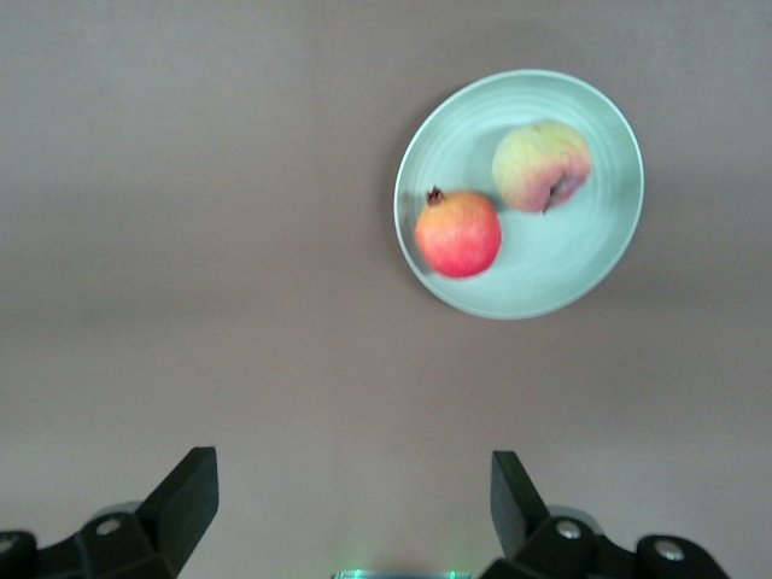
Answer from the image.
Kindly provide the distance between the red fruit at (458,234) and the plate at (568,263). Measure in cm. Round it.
About 14 centimeters
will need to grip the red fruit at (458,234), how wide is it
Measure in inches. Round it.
About 3 inches
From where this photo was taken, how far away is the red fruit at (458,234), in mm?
About 383 millimeters
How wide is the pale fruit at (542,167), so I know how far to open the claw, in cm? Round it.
About 8 centimeters
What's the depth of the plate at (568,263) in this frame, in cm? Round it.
About 46 centimeters
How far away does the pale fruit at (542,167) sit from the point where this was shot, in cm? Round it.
About 37 centimeters
